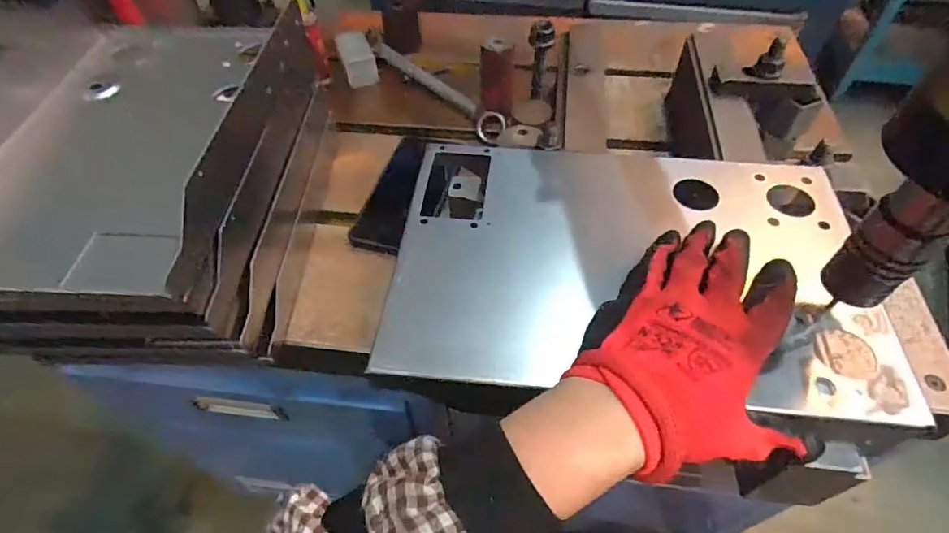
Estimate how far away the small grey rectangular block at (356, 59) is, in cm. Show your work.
Edge pixels: (348, 31), (366, 86)
Real size across the line of sight ≈ 7.9 cm
Size in pixels = √((366 - 348)² + (86 - 31)²) = 58 px
Focal length ≈ 510 px
Depth = focal length × real size / size in pixels = 510 × 7.9 / 58 = 69.5 cm
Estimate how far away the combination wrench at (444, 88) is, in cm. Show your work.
Edge pixels: (364, 35), (505, 129)
Real size across the line of sight ≈ 22.1 cm
Size in pixels = √((505 - 364)² + (129 - 35)²) = 169 px
Depth = focal length × real size / size in pixels = 510 × 22.1 / 169 = 66.7 cm
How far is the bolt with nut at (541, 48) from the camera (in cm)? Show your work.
Edge pixels: (541, 20), (541, 99)
Real size across the line of sight ≈ 8.3 cm
Size in pixels = 99 - 20 = 79 px
Depth = focal length × real size / size in pixels = 510 × 8.3 / 79 = 53.6 cm
